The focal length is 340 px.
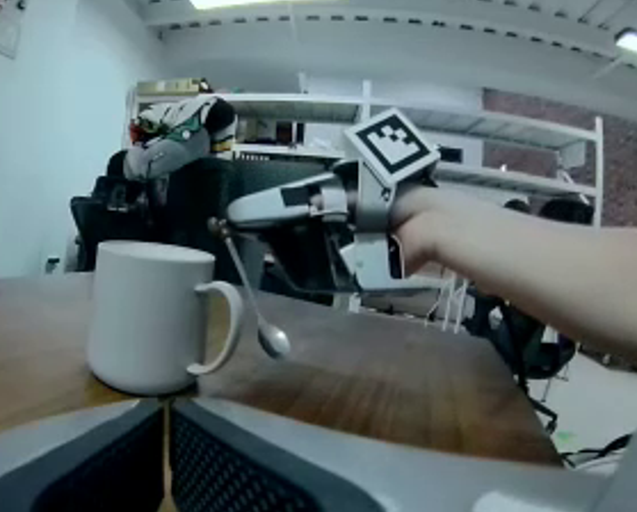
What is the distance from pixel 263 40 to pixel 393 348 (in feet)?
10.522

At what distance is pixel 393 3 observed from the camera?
256.5cm

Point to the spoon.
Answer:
(277, 339)

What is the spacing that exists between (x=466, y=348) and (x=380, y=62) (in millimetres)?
3052

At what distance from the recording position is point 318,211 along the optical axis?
1.003ft

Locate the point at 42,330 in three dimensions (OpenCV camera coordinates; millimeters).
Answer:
(-236, 72, 234)

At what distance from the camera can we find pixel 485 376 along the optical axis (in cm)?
38.8

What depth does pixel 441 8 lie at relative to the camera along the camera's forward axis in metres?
2.593

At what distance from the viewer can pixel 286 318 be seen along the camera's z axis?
19.41 inches

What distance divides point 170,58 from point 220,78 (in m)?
0.574

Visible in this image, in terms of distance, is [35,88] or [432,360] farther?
[35,88]

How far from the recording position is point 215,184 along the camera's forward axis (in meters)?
0.995

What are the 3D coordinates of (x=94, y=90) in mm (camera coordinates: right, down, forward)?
(-1490, -1202, 1902)

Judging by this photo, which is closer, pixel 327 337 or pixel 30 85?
pixel 327 337

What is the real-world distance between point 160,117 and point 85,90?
1.531 meters

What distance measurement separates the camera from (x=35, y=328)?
0.232 meters

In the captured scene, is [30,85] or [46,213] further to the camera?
[46,213]

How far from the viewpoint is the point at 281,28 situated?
2830 mm
